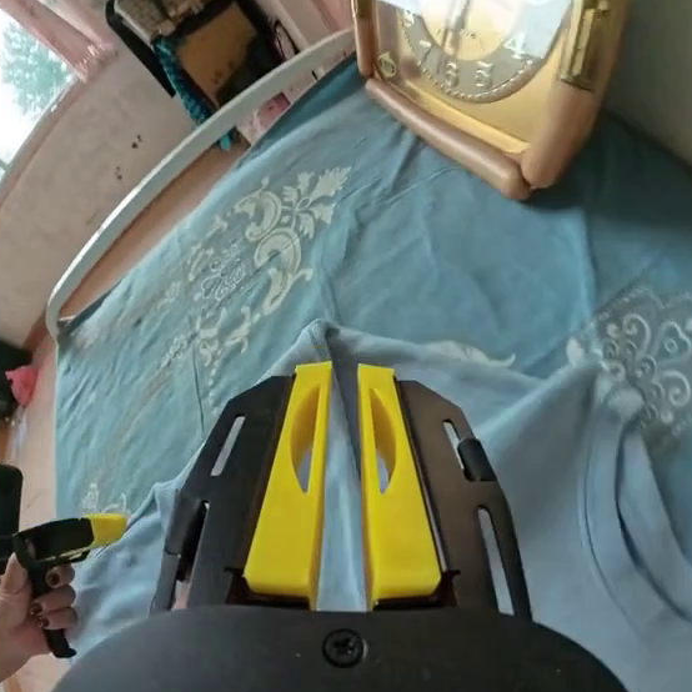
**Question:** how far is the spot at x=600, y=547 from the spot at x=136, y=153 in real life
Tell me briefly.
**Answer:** Roughly 4.264 m.

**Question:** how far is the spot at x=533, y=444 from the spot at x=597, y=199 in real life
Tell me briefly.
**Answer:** Roughly 0.332 m.

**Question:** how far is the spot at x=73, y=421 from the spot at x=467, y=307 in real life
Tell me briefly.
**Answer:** Roughly 1.027 m.

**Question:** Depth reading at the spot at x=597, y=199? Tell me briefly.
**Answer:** Estimated at 0.369 m.

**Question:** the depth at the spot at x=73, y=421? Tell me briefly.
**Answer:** The spot at x=73, y=421 sits about 0.807 m away.

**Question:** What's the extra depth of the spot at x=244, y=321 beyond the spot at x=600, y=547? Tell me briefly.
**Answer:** Around 0.367 m, I think.

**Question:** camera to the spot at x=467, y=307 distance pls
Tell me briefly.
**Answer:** I'd say 0.403 m.

